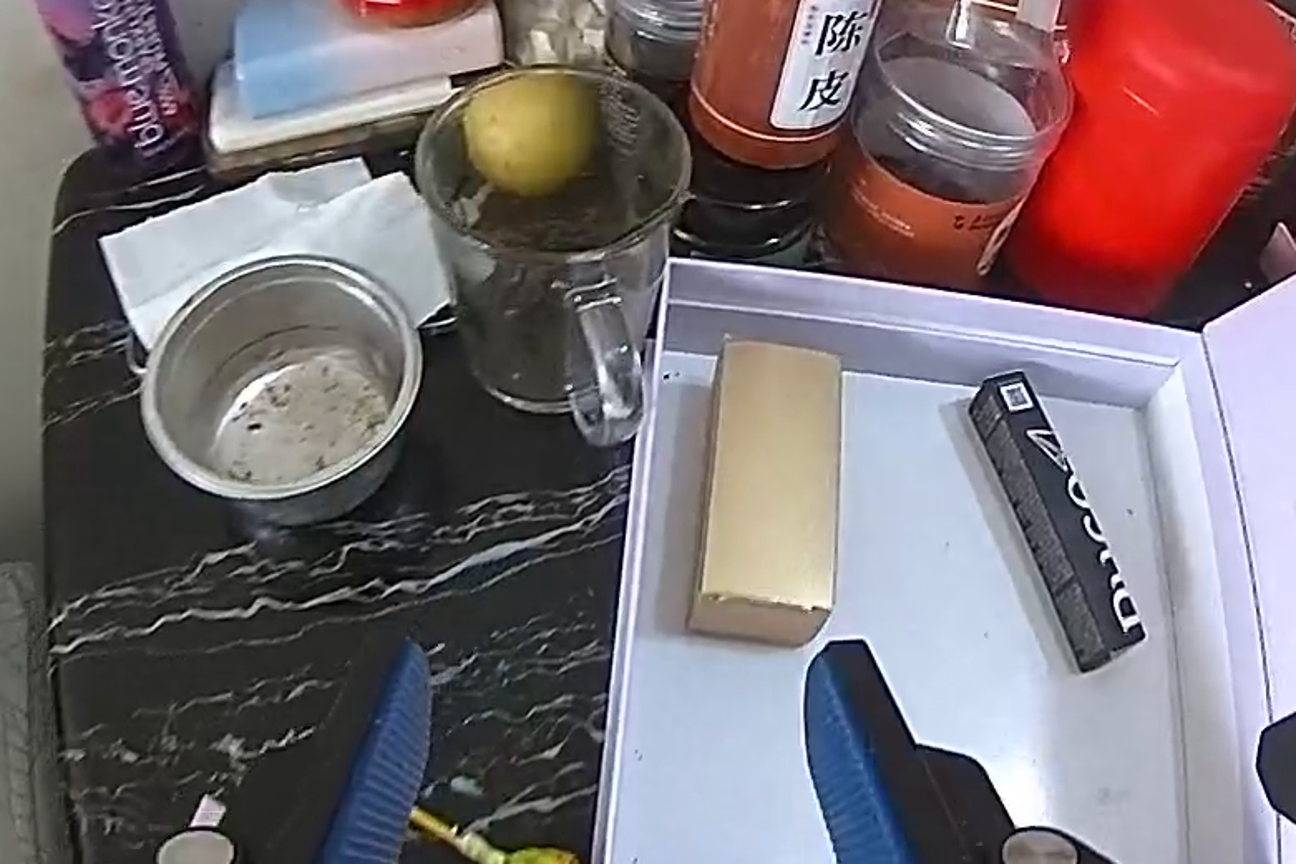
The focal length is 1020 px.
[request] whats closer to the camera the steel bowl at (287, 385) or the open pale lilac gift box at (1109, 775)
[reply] open pale lilac gift box
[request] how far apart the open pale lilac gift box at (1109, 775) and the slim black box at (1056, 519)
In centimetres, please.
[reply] 10
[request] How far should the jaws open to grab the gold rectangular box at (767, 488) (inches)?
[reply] 2
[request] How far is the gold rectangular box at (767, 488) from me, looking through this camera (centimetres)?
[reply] 34
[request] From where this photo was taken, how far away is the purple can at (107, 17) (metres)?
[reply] 0.37
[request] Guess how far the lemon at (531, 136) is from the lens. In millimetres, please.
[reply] 407
